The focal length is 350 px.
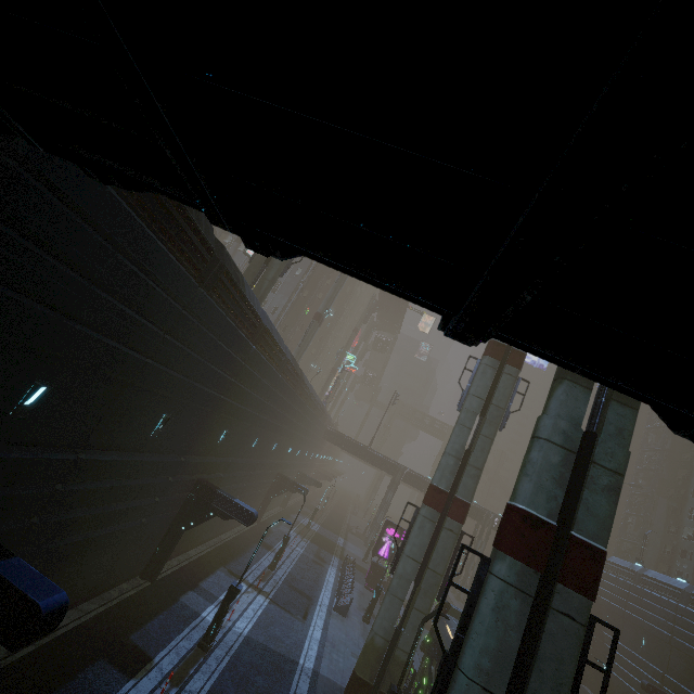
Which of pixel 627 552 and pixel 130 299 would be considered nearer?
pixel 130 299

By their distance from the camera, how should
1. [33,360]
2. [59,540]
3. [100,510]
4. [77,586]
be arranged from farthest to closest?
[77,586] > [100,510] > [59,540] > [33,360]

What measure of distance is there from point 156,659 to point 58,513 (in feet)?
22.9

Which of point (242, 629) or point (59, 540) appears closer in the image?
point (59, 540)

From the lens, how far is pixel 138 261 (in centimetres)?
883

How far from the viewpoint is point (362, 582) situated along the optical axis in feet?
107

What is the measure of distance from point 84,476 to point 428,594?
15569 millimetres

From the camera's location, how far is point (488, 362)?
20.1 meters

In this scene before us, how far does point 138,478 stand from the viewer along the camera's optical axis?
43.7ft

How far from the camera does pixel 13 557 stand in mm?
6418

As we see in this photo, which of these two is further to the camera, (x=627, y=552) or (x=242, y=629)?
(x=627, y=552)

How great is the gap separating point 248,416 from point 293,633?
38.7 ft

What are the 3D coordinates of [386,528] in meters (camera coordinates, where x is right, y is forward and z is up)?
(3.79, 33.25, -17.40)

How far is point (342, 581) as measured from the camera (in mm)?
26391

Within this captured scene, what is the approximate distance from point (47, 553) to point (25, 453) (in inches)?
168

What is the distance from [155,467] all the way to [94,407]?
4.97m

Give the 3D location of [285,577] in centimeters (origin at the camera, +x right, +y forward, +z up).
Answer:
(-442, 2502, -1661)

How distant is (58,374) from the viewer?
8.34 m

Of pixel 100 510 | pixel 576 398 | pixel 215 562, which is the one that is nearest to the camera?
pixel 576 398

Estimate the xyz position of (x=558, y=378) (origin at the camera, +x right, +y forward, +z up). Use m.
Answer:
(5.73, 9.38, -0.86)

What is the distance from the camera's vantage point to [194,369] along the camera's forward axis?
43.4 feet

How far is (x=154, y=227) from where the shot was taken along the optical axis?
9.32 metres

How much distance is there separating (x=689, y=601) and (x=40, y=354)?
51.5 metres
